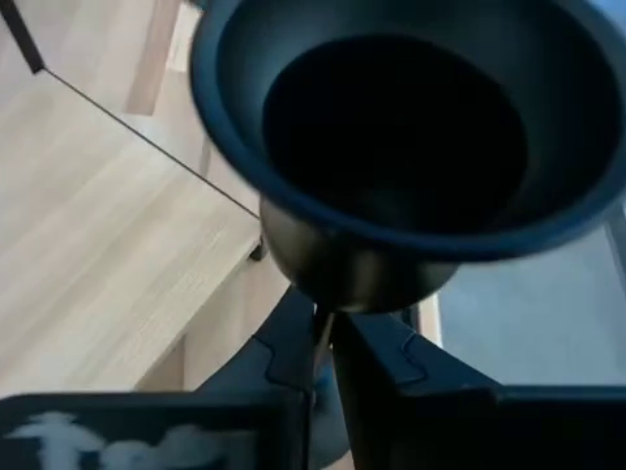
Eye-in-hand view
Along the camera's viewing axis, the spot at (x=552, y=282) is 54 inches out.
The photo places the spot at (x=59, y=290) at a depth of 9 inches.
The distance from the camera to the spot at (x=510, y=75) comes out to 3 inches.
Relative to the camera, the spot at (x=71, y=239) sits at a depth of 10 inches.
Of the spot at (x=431, y=366) and the spot at (x=121, y=174), the lower depth value goes to the spot at (x=431, y=366).
Looking through the camera, the spot at (x=326, y=298) is about 3 inches away.
The actual distance between the spot at (x=510, y=75) and the spot at (x=431, y=366) is close to 2 inches.
